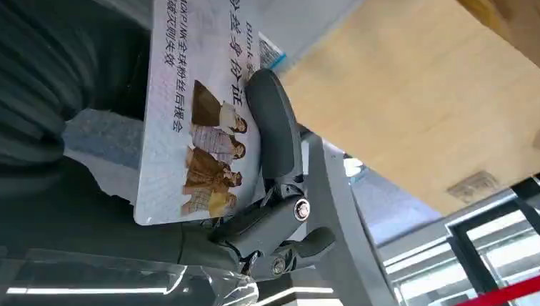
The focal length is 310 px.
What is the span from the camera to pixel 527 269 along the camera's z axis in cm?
271.4

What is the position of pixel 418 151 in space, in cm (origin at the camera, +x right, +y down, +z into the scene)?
(16.4, -0.1, 33.5)

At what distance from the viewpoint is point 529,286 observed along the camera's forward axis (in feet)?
3.609

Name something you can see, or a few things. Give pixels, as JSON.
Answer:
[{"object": "printed card", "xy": [192, 104]}]

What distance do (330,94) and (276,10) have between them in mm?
99

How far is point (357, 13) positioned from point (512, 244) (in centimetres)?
361.8

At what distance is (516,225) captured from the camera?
2.835 m

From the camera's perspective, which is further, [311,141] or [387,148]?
[311,141]

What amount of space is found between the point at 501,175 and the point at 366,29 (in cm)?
39.4

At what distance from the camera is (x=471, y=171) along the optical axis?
1.340 feet

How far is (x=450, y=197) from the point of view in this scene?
46.6 centimetres

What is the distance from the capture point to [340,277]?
3.721ft

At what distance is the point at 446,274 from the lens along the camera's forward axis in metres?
3.002

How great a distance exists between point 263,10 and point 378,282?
4.099ft

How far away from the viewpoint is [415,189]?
1.385 ft

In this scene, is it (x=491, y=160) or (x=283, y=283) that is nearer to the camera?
(x=491, y=160)

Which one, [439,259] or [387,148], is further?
[439,259]

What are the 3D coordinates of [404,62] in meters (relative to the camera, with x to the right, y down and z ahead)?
(0.099, -0.066, 0.223)
